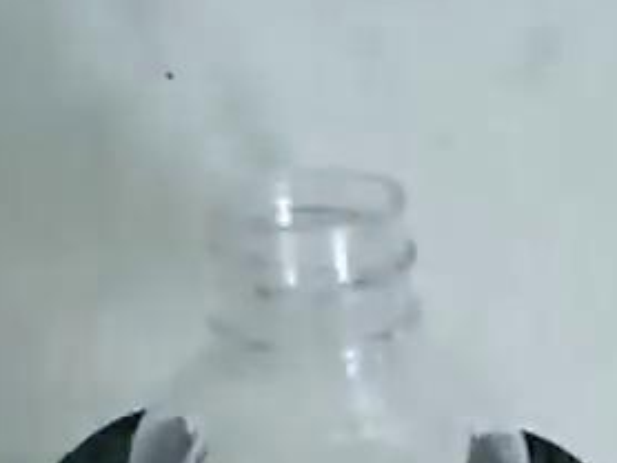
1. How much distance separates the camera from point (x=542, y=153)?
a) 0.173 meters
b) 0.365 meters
a
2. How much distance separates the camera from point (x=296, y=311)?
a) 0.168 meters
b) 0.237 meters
a
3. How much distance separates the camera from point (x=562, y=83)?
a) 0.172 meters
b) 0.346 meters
a
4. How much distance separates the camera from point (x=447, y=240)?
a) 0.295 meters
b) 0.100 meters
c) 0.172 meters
c
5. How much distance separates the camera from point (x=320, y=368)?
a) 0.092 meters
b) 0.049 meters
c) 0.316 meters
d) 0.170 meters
d
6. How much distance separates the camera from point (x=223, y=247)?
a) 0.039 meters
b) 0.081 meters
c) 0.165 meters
c
